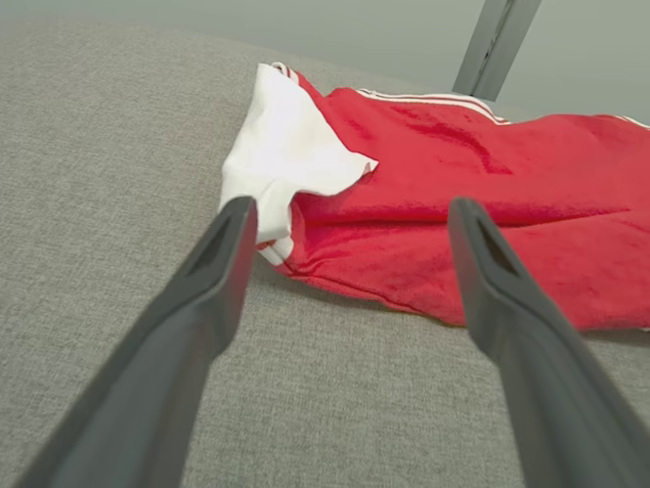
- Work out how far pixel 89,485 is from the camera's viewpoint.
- ~2.3 inches
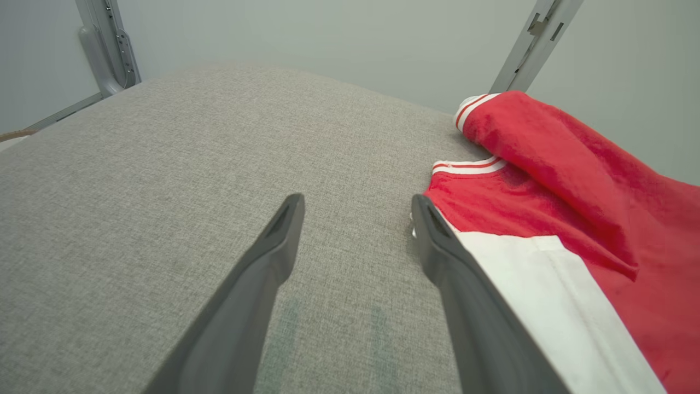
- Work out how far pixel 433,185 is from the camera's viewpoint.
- ~8.8 inches
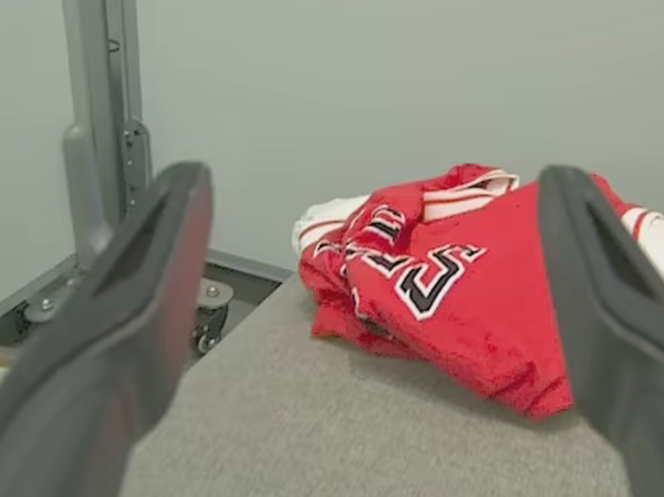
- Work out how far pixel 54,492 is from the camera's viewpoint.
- ~2.8 inches
